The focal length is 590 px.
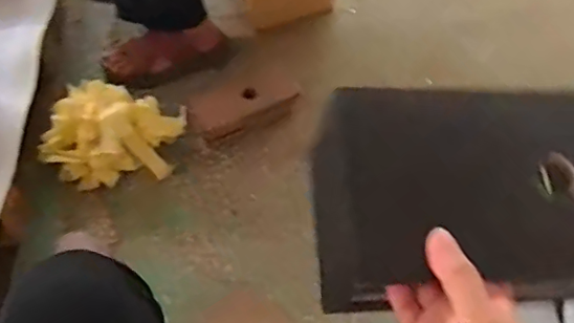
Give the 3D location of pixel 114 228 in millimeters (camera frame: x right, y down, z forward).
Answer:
(-293, 113, 1003)

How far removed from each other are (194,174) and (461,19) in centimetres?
71.3

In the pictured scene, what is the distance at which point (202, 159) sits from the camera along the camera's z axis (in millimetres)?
1079

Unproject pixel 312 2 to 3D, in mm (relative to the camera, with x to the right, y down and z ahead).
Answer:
(57, -353, 1313)

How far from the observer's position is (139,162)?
1042mm

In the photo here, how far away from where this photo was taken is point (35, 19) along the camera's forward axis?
1062mm

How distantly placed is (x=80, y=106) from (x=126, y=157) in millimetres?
114

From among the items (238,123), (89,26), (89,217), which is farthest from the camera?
(89,26)

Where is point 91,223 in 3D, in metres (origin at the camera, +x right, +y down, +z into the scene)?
(-0.330, 0.105, 0.996)

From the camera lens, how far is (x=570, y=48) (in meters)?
1.272

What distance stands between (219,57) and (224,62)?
0.049 feet

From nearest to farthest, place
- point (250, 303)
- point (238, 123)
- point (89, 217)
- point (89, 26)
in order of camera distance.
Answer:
point (250, 303), point (89, 217), point (238, 123), point (89, 26)

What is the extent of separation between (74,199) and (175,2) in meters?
0.542

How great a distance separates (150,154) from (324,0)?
1.802 ft

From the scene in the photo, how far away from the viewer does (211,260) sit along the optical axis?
0.952 meters

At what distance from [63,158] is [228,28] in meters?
0.515

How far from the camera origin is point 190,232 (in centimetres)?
98.4

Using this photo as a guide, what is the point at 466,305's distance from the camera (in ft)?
1.084

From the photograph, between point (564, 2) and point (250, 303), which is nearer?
point (250, 303)

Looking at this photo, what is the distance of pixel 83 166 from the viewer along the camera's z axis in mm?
999

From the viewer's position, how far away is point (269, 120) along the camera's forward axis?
1.108 meters

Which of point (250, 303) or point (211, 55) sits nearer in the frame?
point (250, 303)

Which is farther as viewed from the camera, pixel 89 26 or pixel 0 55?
pixel 89 26
